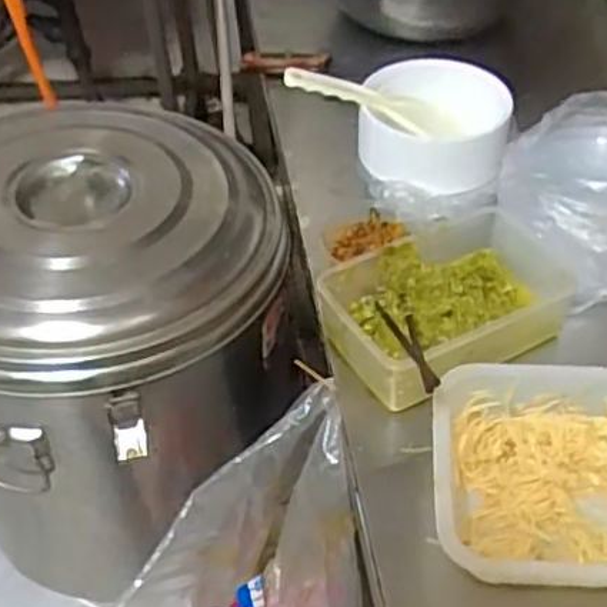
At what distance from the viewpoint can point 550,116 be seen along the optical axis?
92.6 centimetres

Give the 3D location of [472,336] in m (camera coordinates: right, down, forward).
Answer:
(0.155, 0.030, 0.757)

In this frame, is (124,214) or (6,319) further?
(124,214)

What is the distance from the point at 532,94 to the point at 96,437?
34.69 inches

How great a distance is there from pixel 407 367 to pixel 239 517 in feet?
0.89

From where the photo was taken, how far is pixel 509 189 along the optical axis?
86.6cm

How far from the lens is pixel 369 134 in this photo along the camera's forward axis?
0.96 metres

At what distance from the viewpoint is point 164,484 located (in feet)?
3.53

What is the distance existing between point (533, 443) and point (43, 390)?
452mm

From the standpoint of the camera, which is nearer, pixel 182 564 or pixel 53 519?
pixel 182 564

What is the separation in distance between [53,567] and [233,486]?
1.189 ft

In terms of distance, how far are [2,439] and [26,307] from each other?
142 millimetres

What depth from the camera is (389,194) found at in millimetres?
959

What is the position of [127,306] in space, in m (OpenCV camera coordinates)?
(-0.164, 0.004, 0.806)

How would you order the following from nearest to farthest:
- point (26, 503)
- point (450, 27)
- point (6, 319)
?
point (6, 319) → point (26, 503) → point (450, 27)

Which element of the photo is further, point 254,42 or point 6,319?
point 254,42

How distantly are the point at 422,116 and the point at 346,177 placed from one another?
0.404ft

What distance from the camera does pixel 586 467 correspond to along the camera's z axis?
721 mm

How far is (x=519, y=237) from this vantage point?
87.3cm

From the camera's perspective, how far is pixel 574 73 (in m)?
1.33

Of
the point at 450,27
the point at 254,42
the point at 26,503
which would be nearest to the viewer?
the point at 26,503

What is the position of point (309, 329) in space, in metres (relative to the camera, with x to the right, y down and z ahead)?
(0.010, 0.042, 1.353)

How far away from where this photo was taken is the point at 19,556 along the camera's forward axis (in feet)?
3.61
